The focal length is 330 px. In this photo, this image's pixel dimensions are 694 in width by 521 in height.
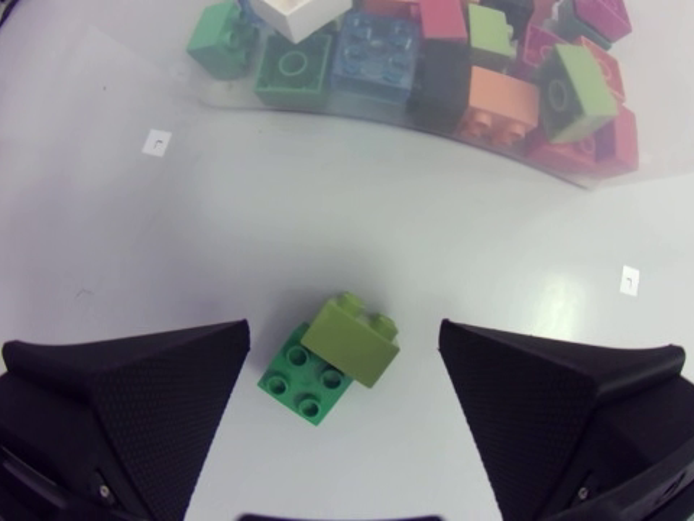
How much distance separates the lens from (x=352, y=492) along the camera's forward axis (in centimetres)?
14.3

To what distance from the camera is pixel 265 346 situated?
0.489 feet

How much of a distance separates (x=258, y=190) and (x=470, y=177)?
10.1 cm

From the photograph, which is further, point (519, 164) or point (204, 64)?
point (519, 164)

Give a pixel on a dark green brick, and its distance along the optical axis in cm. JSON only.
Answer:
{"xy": [304, 379], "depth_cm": 12.8}

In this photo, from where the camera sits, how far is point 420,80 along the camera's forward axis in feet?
0.301

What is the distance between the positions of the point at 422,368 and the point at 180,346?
4.40 inches

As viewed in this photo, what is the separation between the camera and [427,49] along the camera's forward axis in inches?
2.90

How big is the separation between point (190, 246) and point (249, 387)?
76 millimetres

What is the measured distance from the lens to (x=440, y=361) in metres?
0.143

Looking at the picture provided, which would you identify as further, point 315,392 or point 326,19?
point 315,392

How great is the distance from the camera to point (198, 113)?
156 millimetres

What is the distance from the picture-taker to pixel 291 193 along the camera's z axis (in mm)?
150

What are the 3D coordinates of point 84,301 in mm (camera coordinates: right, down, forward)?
(-167, 29, 159)

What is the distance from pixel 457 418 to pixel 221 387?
0.373 feet

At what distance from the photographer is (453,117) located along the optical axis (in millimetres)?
115

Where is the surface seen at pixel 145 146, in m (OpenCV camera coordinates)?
(-0.119, -0.065, 0.158)

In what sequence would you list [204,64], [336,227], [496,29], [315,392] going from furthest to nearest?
1. [336,227]
2. [315,392]
3. [204,64]
4. [496,29]
